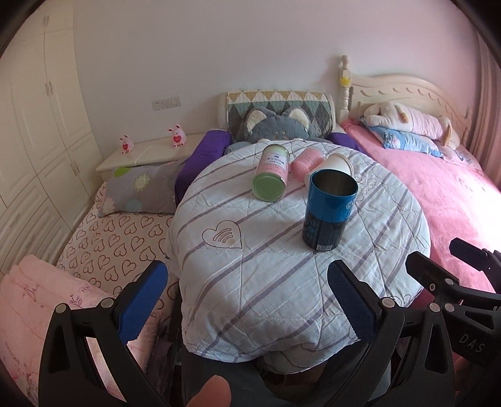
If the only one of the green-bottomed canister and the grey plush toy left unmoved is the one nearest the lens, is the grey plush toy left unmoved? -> No
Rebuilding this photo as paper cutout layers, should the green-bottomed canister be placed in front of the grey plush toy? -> Yes
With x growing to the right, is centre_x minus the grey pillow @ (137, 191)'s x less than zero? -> No
